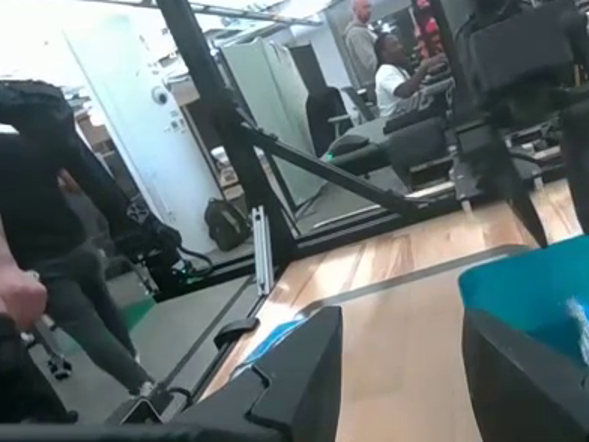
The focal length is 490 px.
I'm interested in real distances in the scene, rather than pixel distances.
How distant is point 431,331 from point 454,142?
0.21 m

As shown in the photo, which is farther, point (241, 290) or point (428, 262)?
point (241, 290)

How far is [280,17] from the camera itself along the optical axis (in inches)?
154.88

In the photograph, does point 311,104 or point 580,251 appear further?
point 311,104

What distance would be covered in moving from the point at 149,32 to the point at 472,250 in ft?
12.21

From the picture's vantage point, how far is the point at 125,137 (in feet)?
11.95

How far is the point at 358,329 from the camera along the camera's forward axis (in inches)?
20.42

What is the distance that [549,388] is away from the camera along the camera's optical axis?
0.06m

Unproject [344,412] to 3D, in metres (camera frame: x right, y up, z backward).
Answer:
(0.042, -0.160, -0.397)

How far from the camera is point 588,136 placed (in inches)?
11.11

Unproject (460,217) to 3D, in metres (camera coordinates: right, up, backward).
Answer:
(0.245, 0.006, -0.694)

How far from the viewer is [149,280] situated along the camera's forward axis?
0.92 meters

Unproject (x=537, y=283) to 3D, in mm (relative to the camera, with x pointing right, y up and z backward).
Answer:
(200, -51, -378)

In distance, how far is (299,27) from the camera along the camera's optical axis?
3937 millimetres

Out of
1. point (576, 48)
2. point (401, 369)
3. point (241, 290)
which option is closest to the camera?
point (576, 48)

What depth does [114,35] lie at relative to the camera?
3.65 meters

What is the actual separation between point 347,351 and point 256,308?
246 millimetres

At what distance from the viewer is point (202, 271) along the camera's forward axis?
94.0 cm

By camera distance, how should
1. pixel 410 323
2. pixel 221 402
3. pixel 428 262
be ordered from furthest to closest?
pixel 428 262, pixel 410 323, pixel 221 402

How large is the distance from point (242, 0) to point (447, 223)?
3.70 m

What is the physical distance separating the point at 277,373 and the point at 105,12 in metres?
4.07

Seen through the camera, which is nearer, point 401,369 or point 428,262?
point 401,369

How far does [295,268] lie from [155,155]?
312.4 centimetres
